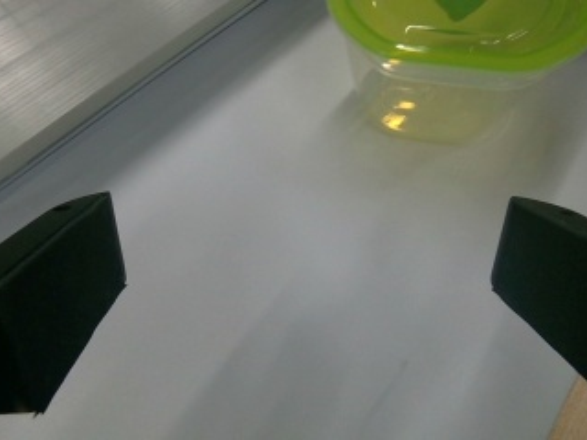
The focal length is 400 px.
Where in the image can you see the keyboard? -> I can't see the keyboard here.
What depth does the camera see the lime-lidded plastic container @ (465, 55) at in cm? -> 13.1 centimetres
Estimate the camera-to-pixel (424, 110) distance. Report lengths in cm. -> 20.4 centimetres
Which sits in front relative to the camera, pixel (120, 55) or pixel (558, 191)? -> pixel (558, 191)
